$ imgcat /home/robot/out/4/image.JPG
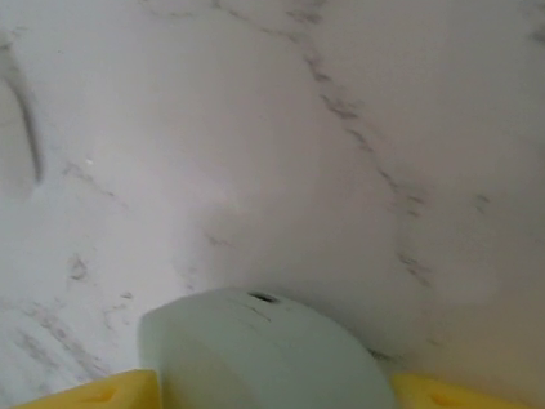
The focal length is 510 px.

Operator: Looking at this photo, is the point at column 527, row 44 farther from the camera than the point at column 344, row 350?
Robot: no
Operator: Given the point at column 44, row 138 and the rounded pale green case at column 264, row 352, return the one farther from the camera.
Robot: the point at column 44, row 138
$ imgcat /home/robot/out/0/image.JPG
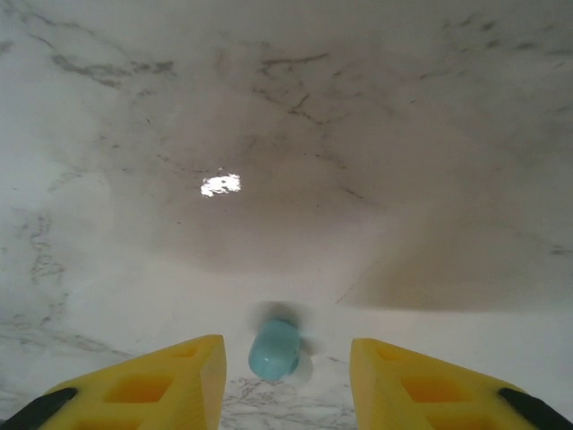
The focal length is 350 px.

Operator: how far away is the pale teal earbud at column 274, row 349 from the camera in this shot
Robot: about 0.106 metres
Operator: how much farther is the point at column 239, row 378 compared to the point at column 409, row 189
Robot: about 0.067 metres
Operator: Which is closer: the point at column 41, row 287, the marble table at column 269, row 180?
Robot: the marble table at column 269, row 180
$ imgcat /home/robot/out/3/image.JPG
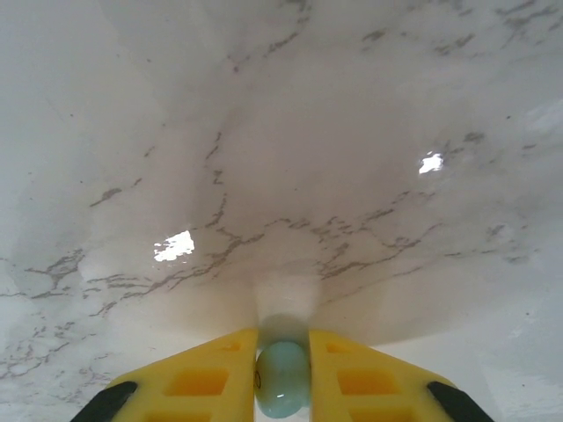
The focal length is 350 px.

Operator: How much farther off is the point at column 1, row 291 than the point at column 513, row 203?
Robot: about 0.022 metres
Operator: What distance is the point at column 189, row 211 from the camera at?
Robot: about 0.072 metres
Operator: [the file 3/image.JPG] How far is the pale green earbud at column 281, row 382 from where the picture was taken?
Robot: about 0.085 metres
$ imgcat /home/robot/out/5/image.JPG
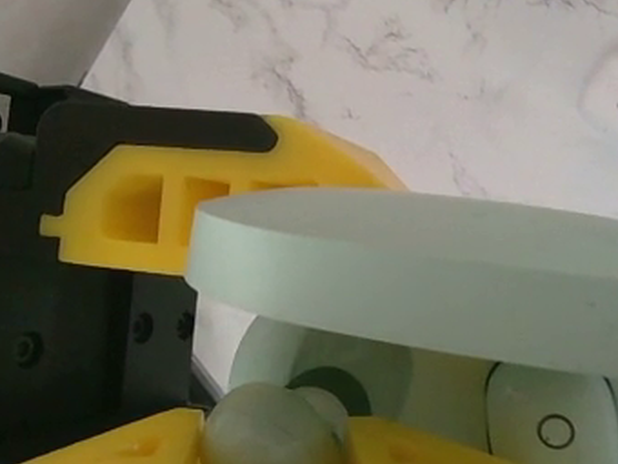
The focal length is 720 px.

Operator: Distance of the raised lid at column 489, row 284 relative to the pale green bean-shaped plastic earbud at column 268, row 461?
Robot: about 0.040 metres
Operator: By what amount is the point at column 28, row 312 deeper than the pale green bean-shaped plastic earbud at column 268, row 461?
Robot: about 0.047 metres
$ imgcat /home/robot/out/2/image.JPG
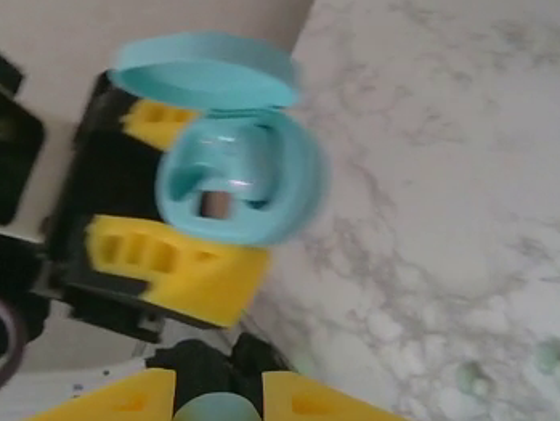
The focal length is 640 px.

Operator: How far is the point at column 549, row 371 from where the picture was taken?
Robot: about 0.452 metres
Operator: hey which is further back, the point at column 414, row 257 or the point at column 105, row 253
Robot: the point at column 414, row 257
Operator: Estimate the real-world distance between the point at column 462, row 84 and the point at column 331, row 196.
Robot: about 0.178 metres
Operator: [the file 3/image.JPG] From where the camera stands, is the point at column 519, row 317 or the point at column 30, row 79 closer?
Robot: the point at column 30, row 79
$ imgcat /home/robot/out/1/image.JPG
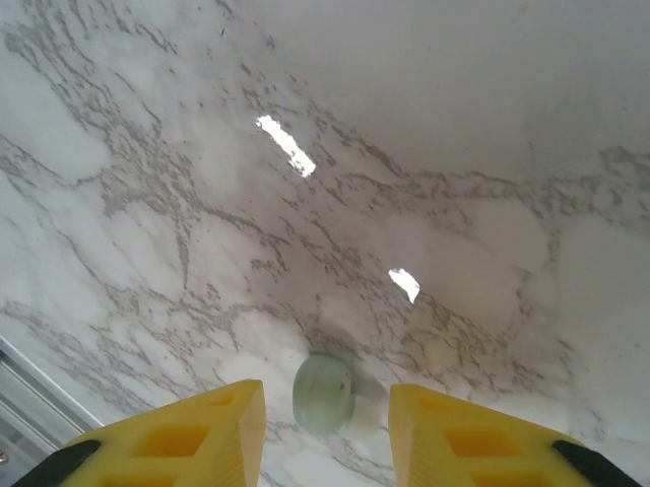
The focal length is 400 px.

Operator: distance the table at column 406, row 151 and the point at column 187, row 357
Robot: about 0.092 metres
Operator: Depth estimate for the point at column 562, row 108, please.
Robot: about 0.066 metres
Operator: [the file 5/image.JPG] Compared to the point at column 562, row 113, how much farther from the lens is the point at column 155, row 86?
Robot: about 0.191 metres
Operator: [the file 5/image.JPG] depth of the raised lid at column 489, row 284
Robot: about 0.058 metres
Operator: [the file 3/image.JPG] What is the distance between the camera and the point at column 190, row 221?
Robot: about 0.074 metres
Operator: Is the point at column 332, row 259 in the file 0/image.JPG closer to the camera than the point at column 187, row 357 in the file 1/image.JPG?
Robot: yes
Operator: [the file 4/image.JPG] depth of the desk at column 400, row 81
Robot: about 0.075 metres
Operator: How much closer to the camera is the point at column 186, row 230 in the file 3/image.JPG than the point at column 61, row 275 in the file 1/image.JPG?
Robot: 0.048 metres
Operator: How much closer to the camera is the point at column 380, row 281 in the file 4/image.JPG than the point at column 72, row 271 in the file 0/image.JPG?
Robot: 0.037 metres
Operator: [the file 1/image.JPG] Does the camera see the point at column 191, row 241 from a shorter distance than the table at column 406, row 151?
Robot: no
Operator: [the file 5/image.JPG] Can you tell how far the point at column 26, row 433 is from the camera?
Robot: about 0.133 metres
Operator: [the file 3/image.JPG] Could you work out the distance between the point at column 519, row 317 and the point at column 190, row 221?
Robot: about 0.082 metres
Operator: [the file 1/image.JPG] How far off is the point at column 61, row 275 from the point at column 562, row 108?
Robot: about 0.137 metres
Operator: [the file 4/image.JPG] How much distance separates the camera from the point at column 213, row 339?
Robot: about 0.086 metres
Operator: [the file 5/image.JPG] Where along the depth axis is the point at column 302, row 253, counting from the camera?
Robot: about 0.063 metres
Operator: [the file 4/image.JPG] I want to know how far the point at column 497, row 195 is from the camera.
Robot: about 0.072 metres
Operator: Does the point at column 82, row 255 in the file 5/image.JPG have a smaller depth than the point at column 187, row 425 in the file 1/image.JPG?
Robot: no
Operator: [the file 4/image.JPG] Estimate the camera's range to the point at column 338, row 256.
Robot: about 0.094 metres
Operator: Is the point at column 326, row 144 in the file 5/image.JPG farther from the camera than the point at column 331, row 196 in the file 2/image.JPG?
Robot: no
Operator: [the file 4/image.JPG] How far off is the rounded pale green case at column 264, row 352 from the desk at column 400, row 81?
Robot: about 0.047 metres
